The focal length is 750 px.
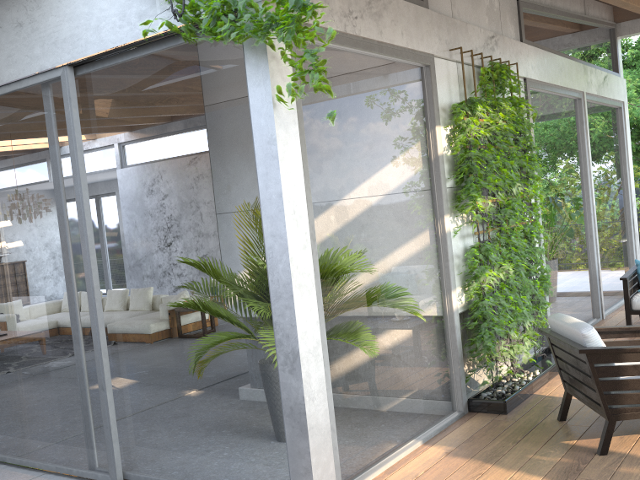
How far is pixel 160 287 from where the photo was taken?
4.56 metres

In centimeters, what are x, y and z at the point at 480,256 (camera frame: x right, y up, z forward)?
(118, -13, 556)

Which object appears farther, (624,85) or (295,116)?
(624,85)

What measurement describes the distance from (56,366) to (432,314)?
264 centimetres

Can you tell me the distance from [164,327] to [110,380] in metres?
0.61

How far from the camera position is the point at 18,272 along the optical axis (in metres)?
5.24

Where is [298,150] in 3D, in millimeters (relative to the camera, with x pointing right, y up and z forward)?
(-118, 476, 3993)

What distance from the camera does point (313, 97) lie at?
4.25 meters

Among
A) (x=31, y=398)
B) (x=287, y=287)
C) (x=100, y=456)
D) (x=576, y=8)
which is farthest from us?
(x=576, y=8)

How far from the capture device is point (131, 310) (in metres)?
4.73

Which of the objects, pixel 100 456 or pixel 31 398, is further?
pixel 31 398

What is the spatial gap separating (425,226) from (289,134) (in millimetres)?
1698

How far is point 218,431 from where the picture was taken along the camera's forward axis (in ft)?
14.4

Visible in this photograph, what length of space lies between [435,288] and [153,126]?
2279 mm

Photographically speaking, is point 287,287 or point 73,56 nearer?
point 287,287

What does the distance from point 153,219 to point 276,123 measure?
1.16 metres

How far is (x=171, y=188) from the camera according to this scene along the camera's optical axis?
14.5ft

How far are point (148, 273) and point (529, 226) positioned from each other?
3.45 meters

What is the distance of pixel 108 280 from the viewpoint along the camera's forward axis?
4.83 m

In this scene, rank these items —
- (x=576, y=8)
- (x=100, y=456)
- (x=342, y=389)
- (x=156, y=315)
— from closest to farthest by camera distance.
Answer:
(x=342, y=389), (x=156, y=315), (x=100, y=456), (x=576, y=8)

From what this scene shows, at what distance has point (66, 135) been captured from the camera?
480 centimetres

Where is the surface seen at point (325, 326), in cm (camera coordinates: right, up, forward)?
(3, -48, 412)

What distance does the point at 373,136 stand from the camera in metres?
4.78
